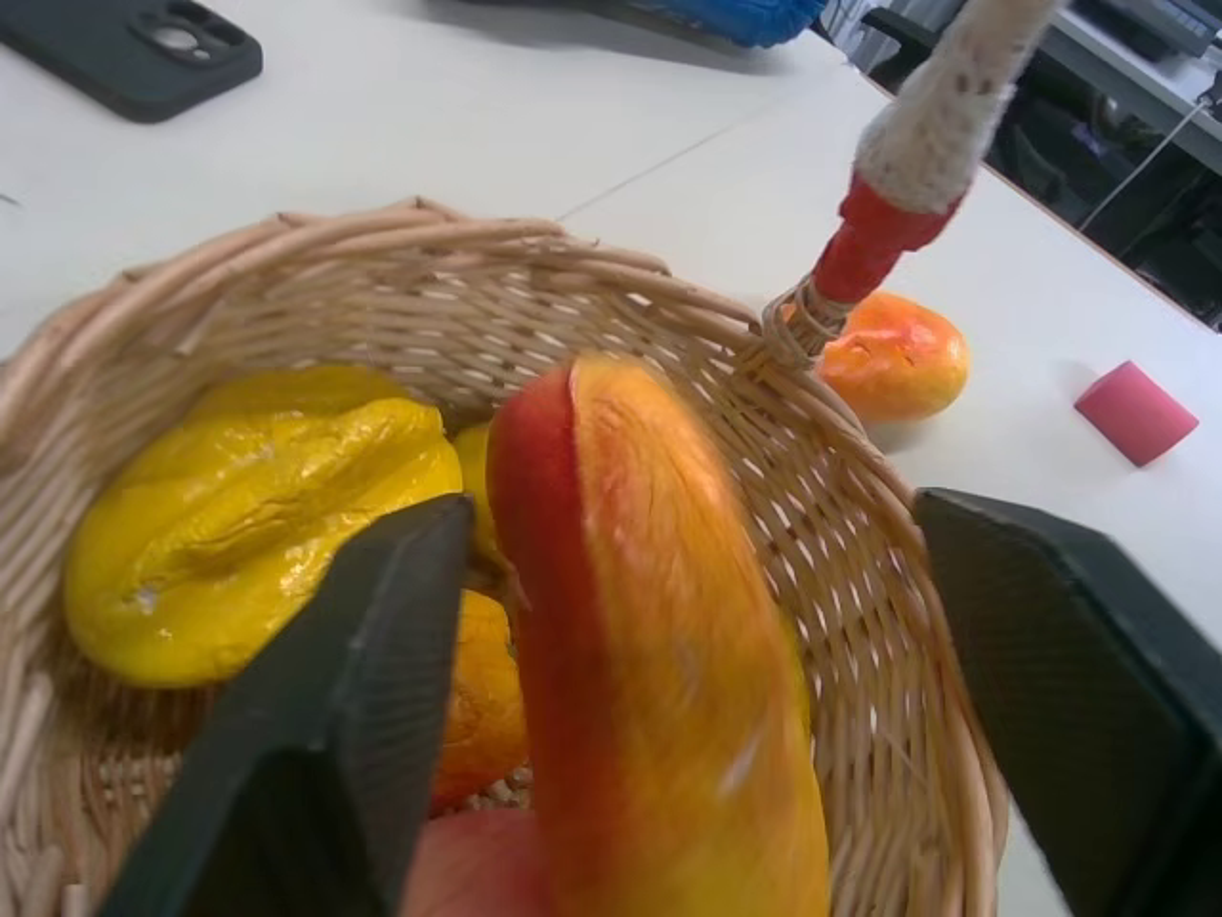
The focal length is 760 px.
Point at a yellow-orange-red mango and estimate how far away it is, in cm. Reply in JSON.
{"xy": [669, 717], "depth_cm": 10.5}
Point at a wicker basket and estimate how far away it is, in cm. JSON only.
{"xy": [440, 297], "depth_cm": 19.8}
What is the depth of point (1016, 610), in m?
0.08
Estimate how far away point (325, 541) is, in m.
0.17
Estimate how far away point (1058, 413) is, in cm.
40.4
